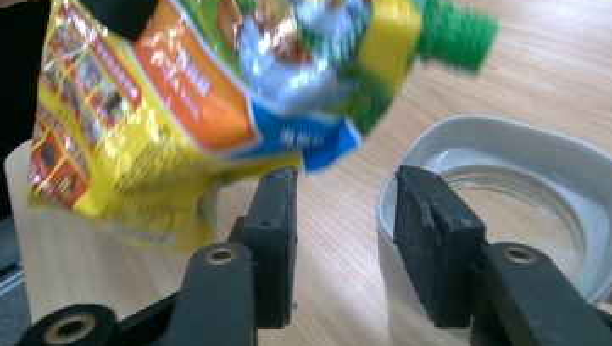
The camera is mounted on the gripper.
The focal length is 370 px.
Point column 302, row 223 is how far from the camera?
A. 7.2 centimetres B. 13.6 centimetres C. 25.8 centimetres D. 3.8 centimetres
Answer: C. 25.8 centimetres
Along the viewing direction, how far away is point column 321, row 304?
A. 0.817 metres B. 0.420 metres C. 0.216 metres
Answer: C. 0.216 metres
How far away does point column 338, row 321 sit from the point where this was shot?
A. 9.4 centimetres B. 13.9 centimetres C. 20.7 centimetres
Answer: C. 20.7 centimetres
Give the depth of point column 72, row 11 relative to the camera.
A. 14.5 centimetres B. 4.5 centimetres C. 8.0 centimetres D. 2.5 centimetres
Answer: A. 14.5 centimetres
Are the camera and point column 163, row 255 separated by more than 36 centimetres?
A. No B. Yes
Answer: A. No
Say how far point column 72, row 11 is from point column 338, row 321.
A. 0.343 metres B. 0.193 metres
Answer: B. 0.193 metres
